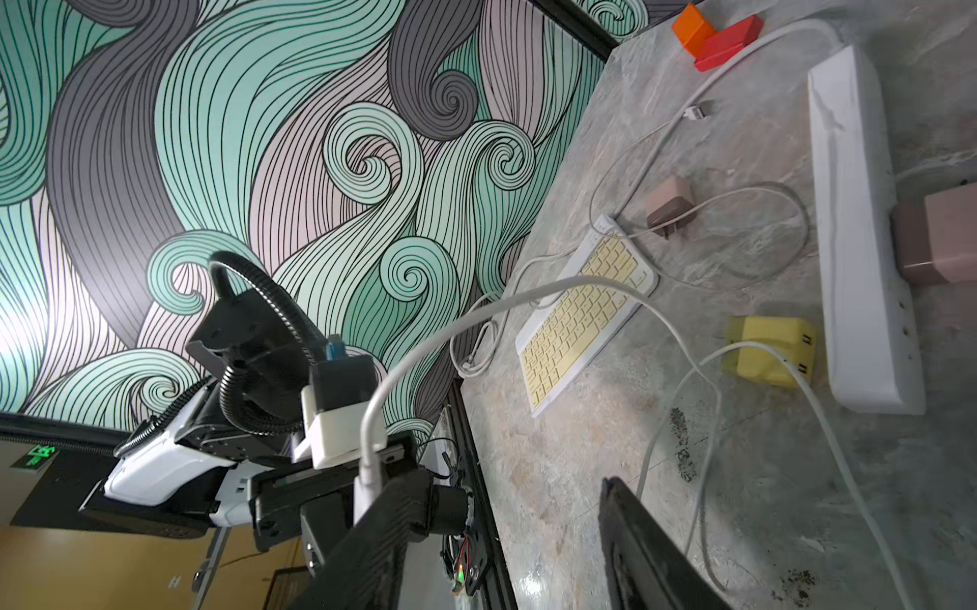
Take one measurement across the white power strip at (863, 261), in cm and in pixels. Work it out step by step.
Actual span ≈ 22.1 cm
Opposite edges: (840, 51), (880, 412)
Span in pixels = √((880 − 840)² + (412 − 51)²) = 363 px
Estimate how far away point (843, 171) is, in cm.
20.9
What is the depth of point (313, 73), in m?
0.578
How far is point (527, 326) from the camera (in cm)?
56.3
